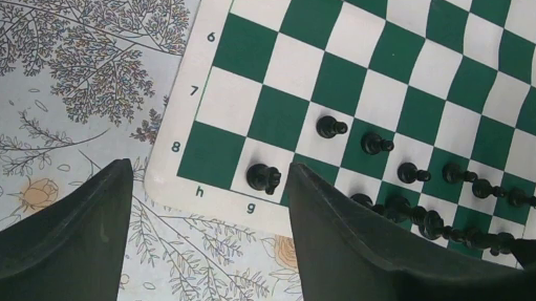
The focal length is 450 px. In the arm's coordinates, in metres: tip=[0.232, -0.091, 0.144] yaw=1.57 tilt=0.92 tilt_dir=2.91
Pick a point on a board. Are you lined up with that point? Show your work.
Board: at (365, 26)
Where the gripper would land if lowered vertically: (151, 146)
Gap right in the image: about 0.153 m
Gap up in the image: about 0.083 m
Image right, in the arm's axes = (cos(yaw), sin(yaw)) = (cos(1.57), sin(1.57)) = (0.001, 1.000)
Image up, in the arm's axes = (-sin(yaw), cos(yaw)) = (-1.000, 0.001)
Move = gap right * image right + gap up * image up = 0.153 * (0.001, 1.000) + 0.083 * (-1.000, 0.001) = (-0.083, 0.153) m
Goal = tip + move = (0.232, -0.091) + (-0.083, 0.153) = (0.149, 0.062) m
Distance to move = sqrt((-0.083)^2 + 0.153^2) = 0.174 m
Lined up (within 0.02 m)? 0.174 >= 0.02, so no
